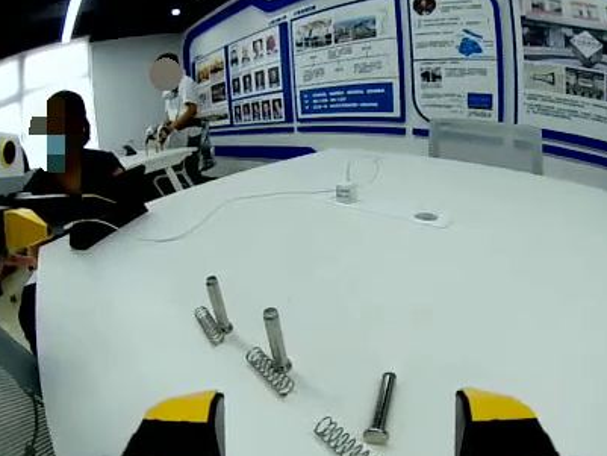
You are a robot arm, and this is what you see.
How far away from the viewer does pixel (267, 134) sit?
3.43m
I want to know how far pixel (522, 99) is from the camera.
1.55m
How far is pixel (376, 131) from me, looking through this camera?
2.47m
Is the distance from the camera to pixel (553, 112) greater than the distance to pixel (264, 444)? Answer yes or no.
yes
